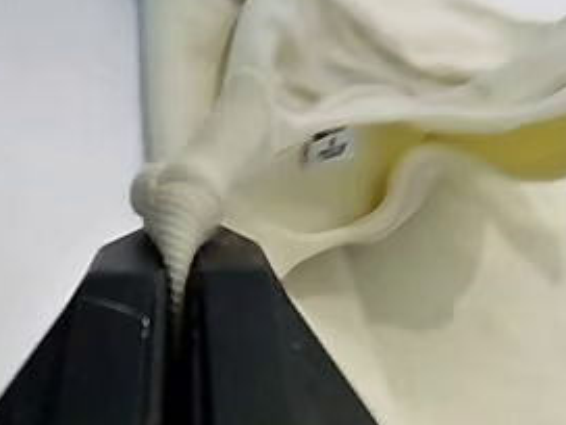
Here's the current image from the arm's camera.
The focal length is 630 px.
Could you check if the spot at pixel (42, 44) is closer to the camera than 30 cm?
yep

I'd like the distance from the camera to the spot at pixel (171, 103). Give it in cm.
approx. 21.5 cm

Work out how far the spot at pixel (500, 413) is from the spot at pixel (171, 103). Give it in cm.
approx. 14.5 cm

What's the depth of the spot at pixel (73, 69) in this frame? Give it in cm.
approx. 21.1 cm

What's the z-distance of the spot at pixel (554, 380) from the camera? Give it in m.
approx. 0.230 m

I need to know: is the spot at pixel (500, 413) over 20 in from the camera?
nope

